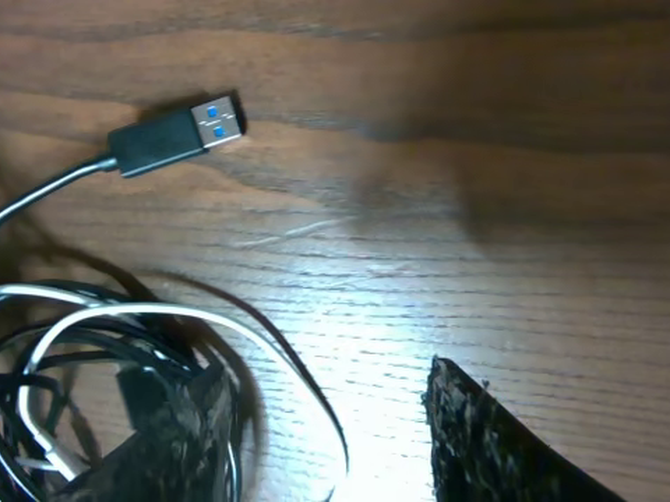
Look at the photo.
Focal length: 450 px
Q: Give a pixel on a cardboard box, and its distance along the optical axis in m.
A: No cardboard box in this image.
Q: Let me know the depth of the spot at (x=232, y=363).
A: ~0.161 m.
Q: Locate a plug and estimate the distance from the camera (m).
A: (x=179, y=133), 0.137 m
